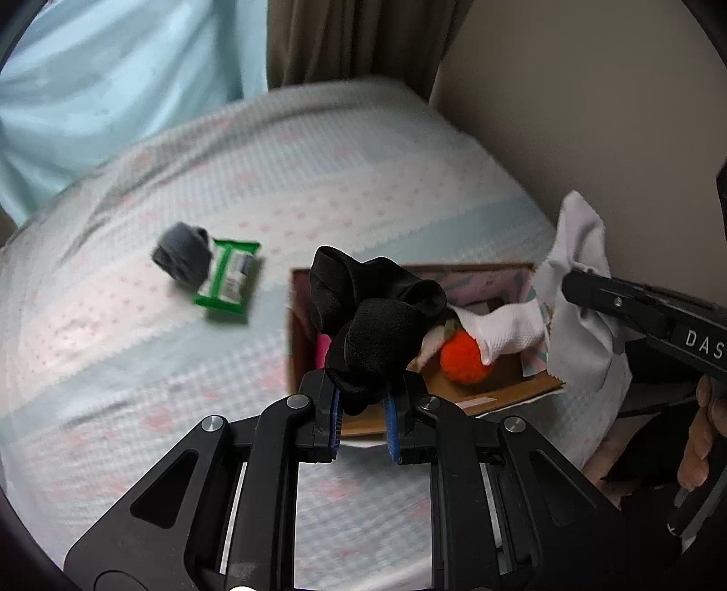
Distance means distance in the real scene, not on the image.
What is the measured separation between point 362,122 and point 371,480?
686 mm

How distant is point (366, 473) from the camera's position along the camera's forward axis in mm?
281

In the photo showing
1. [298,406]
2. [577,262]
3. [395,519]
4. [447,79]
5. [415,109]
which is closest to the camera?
[298,406]

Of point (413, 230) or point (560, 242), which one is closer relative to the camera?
point (560, 242)

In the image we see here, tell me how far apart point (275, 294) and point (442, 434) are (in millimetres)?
350

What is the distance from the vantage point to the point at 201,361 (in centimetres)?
32.2

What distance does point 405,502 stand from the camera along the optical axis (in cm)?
26.4

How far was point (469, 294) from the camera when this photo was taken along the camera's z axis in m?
0.367

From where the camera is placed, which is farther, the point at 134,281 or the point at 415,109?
the point at 415,109

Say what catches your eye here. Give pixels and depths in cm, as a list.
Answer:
- rolled grey sock (182, 260): 32.3 cm
- white waffle-weave cloth (505, 329): 29.9 cm
- bed (410, 190): 49.8 cm
- bunched black sock (372, 327): 8.5 cm
- orange pom-pom (465, 359): 31.2 cm
- green wipes packet (226, 281): 34.7 cm

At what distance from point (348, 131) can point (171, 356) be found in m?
0.554

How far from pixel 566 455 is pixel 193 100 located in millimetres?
1288

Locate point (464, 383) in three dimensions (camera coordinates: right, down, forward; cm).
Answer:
(12.5, 12.9, 32.2)

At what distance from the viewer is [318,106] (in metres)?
0.563

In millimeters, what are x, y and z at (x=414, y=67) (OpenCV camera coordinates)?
(168, -726, 739)

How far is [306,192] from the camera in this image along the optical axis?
1.536ft

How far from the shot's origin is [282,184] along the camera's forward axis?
1.544 ft

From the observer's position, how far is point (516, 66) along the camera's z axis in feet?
1.631
